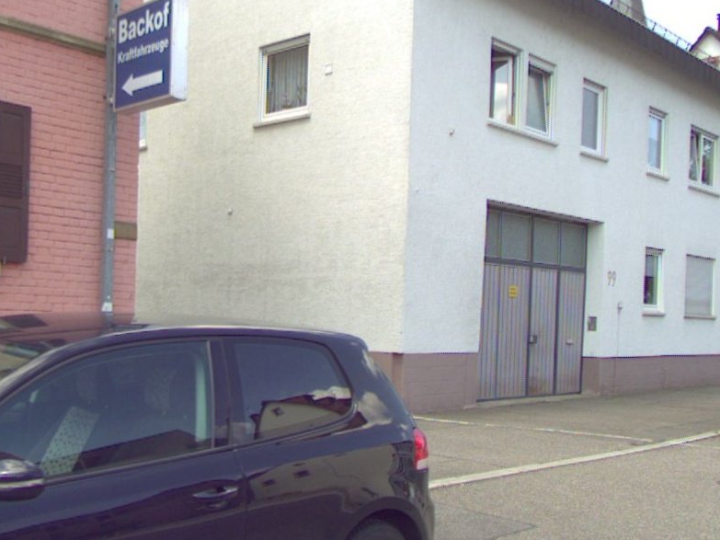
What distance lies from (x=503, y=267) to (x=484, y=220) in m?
1.49

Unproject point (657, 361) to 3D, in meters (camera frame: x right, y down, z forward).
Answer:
(6.29, 1.95, 21.38)

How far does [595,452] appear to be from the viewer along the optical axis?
1088 cm

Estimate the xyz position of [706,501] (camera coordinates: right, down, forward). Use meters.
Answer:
(2.91, 1.93, 8.44)

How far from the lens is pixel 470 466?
909 centimetres

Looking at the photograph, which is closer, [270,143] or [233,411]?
[233,411]

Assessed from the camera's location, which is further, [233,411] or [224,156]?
[224,156]

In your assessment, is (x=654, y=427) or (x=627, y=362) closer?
(x=654, y=427)

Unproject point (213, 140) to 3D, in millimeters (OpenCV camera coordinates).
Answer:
(-2726, -2314, 16870)

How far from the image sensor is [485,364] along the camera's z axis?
1649 cm

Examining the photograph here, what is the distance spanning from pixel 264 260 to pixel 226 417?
40.9ft

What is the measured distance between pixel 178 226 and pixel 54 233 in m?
8.18

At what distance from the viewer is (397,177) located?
14206mm

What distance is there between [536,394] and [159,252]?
762 centimetres

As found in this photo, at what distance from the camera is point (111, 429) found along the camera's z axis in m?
4.13

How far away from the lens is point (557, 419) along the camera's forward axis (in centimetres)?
1407

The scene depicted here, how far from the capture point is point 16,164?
8.74 meters

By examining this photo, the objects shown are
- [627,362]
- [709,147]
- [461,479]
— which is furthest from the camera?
[709,147]

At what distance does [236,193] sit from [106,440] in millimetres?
12569

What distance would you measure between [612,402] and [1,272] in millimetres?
11975

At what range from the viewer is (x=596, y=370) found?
19.3 metres

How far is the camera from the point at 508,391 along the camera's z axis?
17.1 metres

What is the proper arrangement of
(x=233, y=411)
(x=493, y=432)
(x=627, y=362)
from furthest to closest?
(x=627, y=362) > (x=493, y=432) > (x=233, y=411)
